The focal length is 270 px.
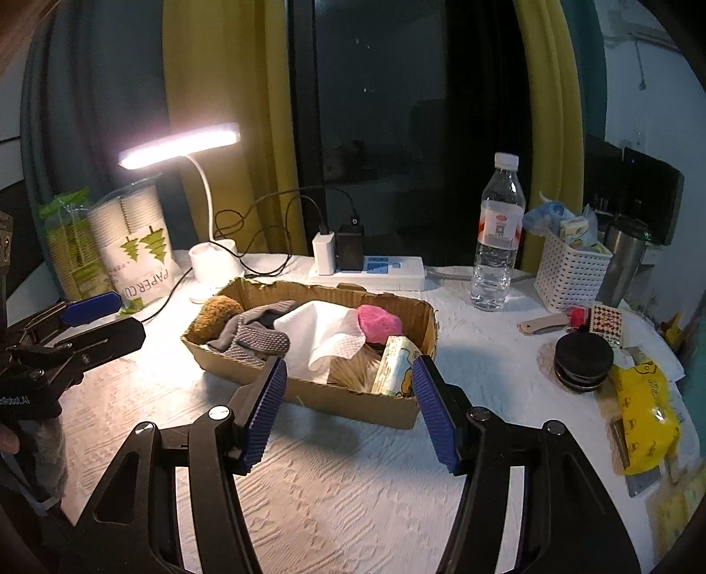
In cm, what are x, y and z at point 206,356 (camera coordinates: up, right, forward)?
(-7.1, -15.0, 25.3)

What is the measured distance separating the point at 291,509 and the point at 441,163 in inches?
35.29

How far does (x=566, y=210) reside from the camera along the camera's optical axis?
0.315m

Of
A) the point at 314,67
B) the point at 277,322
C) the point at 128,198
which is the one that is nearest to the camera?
the point at 277,322

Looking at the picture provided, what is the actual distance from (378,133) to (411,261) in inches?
19.17

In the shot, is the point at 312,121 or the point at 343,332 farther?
the point at 312,121

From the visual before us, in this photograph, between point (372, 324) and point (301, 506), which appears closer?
point (301, 506)

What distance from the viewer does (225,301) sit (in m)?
0.296

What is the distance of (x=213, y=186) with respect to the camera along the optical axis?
1.680 feet

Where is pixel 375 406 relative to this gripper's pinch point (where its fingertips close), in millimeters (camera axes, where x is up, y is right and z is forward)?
(-60, 21, 80)

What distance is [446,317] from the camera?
1.205ft

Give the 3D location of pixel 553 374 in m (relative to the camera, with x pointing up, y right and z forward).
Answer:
(-0.105, 0.251, 0.252)

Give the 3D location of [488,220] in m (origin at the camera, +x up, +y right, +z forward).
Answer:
(0.087, 0.178, 0.307)

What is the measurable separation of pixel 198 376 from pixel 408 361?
0.829ft

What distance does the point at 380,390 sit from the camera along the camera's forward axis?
0.699 feet

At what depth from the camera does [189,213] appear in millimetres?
591

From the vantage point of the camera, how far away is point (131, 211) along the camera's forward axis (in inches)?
13.33

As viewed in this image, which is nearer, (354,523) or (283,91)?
(354,523)

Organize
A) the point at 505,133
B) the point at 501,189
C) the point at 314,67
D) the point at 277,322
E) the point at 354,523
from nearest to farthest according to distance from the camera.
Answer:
the point at 354,523 → the point at 277,322 → the point at 501,189 → the point at 314,67 → the point at 505,133

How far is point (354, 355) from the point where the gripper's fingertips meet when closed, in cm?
12.2

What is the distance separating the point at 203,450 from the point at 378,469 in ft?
0.641

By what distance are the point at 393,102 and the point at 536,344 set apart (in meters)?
0.738

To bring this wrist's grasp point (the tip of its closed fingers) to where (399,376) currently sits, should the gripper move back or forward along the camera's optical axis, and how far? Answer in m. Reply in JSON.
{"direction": "forward", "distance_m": 0.090}

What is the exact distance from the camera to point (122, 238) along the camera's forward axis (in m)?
0.338

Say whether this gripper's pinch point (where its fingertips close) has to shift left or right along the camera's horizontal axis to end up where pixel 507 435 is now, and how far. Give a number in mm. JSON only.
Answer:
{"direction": "right", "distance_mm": 46}

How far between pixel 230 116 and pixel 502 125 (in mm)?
815

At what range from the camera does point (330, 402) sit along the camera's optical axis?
22.7cm
